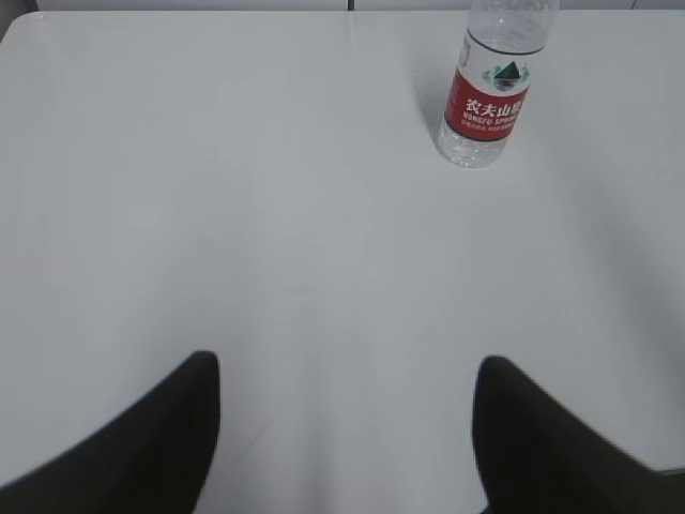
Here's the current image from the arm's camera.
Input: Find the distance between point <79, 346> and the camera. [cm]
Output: Roughly 35.9 centimeters from the viewpoint.
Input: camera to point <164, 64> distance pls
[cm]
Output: That's 57.5 centimeters.
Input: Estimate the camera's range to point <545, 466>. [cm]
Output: Somewhere near 8.1 centimeters.
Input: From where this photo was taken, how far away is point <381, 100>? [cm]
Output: It's 55.5 centimeters away.
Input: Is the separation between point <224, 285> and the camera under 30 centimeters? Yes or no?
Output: No.
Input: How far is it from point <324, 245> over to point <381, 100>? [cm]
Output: Close to 20.7 centimeters.
